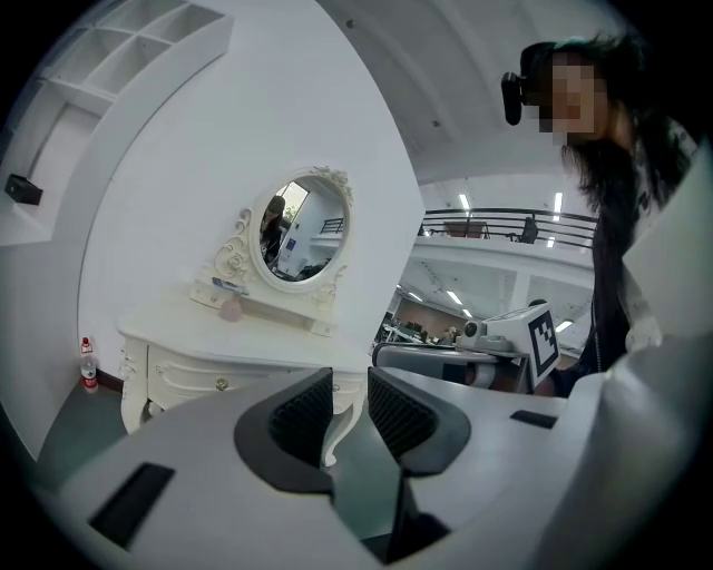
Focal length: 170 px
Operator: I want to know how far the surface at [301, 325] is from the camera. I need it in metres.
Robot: approximately 0.803 metres
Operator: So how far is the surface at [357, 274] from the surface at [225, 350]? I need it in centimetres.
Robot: approximately 82.8 centimetres
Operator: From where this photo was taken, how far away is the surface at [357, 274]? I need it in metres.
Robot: approximately 1.068 metres
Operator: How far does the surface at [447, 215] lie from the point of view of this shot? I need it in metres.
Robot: approximately 3.351 metres
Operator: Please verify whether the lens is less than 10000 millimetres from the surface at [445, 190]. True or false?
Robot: true
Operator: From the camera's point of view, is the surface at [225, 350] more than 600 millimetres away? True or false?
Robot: false
